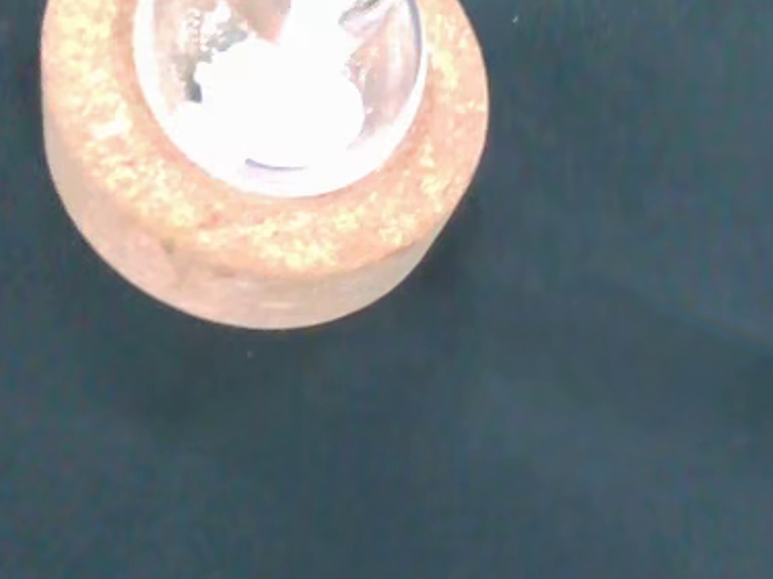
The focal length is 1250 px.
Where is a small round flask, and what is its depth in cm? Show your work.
Location: (279, 38)
Opposite edges: (135, 56), (425, 56)
Apparent size = 425 - 135 = 290 px
Actual size: about 5.0 cm
Depth = focal length * actual size / apparent size = 1250 * 5.0 / 290 = 21.6 cm
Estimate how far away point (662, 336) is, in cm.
27.0
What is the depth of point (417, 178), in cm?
22.8
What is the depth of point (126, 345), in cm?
23.1
